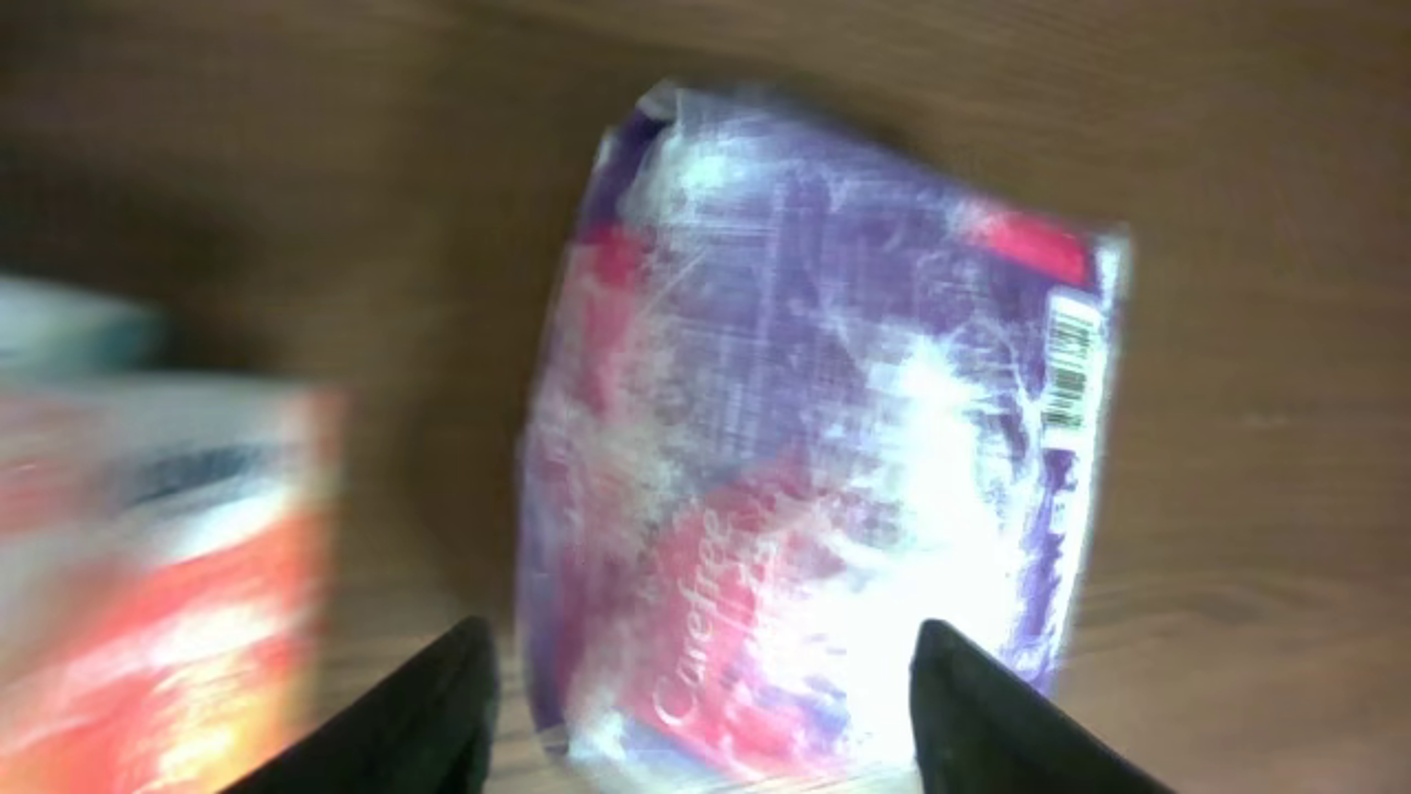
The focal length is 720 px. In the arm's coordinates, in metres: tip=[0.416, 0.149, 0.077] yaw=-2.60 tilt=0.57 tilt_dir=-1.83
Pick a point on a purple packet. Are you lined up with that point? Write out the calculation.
Purple packet: at (790, 530)
Going straight down, the gripper lands at: (642, 606)
Error right in the image ≈ 0.027 m
Error up in the image ≈ 0.010 m
Image right, in the arm's axes = (cos(yaw), sin(yaw)) = (cos(-2.60), sin(-2.60)) = (-0.857, -0.516)
Image up, in the arm's axes = (-sin(yaw), cos(yaw)) = (0.516, -0.857)
Move = error right * image right + error up * image up = 0.027 * (-0.857, -0.516) + 0.010 * (0.516, -0.857) = (-0.018, -0.023) m
New position = tip + move = (0.416, 0.149) + (-0.018, -0.023) = (0.398, 0.126) m
Distance to move = sqrt((-0.018)^2 + (-0.023)^2) = 0.029 m
Lined up (within 0.02 m)? 0.029 >= 0.02, so no
